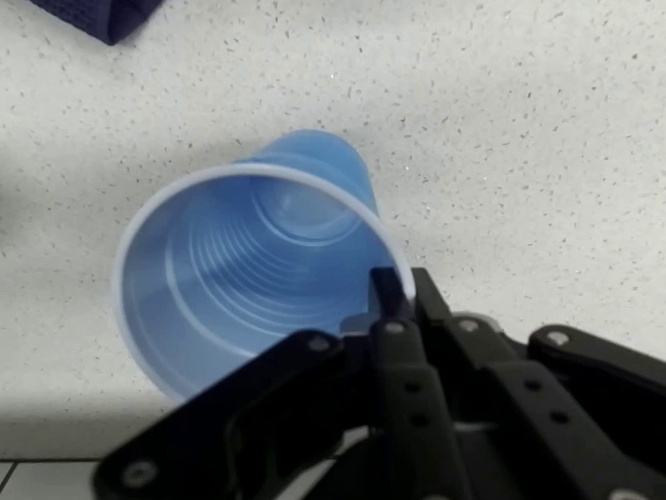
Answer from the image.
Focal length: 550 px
In this picture, how far from the camera is the spot at (456, 118), in centimetres?
roughly 31.9 cm
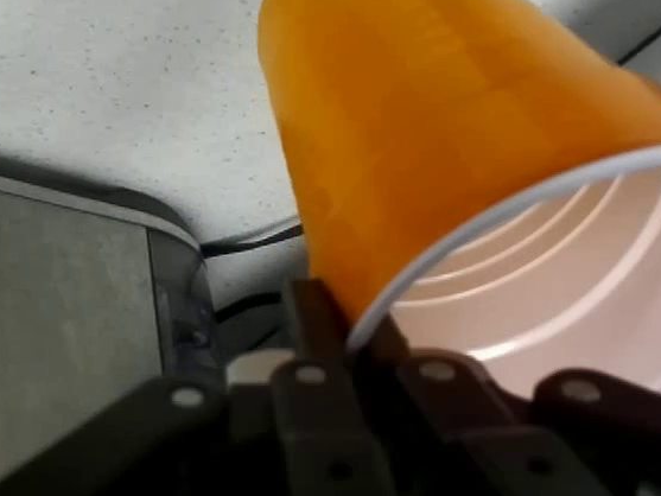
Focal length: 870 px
In this picture, how far from the camera is the spot at (412, 16), in centimetres?
roughly 17.1 cm
